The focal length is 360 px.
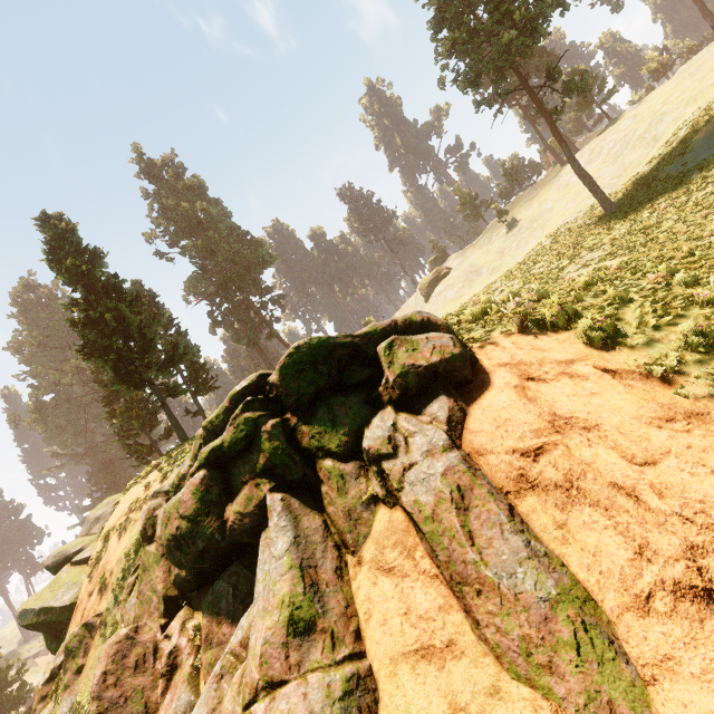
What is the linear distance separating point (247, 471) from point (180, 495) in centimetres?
178

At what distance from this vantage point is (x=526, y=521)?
4863 mm

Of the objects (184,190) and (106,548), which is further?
(184,190)

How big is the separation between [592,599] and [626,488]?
1.43m

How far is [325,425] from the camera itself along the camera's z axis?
23.3ft

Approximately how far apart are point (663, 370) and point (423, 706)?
5.89 metres

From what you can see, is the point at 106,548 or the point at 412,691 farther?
the point at 106,548

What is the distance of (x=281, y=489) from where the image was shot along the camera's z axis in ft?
23.7

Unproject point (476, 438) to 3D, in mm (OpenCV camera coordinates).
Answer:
(1987, 1358, 5914)

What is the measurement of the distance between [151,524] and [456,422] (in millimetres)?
10121

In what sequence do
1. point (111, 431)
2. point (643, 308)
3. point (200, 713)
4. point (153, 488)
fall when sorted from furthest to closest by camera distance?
point (111, 431)
point (153, 488)
point (643, 308)
point (200, 713)

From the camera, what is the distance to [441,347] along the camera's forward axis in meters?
6.93

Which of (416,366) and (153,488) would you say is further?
(153,488)

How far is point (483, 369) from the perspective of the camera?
7.15m

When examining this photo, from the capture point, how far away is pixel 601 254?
17.8m

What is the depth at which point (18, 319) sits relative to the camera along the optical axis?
249ft

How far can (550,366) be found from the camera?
21.6 ft

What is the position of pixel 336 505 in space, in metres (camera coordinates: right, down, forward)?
(-0.38, 2.74, 6.57)

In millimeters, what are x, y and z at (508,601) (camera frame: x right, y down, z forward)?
(1758, 2848, 4152)

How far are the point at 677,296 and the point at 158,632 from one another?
45.9 feet

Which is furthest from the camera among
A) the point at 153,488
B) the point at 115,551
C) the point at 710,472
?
the point at 153,488

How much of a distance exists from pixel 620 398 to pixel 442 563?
12.2 ft

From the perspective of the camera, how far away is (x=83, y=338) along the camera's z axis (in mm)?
20391
